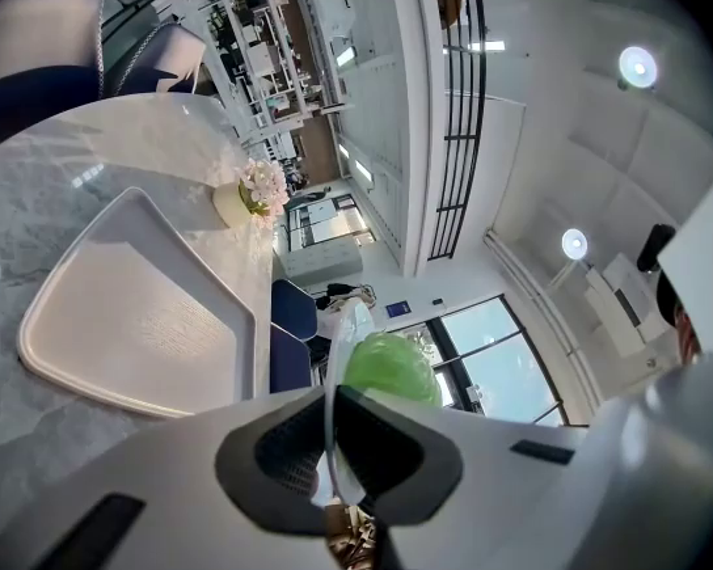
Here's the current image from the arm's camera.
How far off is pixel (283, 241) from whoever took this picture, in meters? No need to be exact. 4.9 m.
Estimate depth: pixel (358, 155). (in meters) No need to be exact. 4.7 m.
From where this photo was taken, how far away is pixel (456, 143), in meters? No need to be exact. 2.6 m.
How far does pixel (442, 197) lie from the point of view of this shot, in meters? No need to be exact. 3.3 m.
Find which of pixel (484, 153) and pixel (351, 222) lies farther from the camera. Pixel (351, 222).
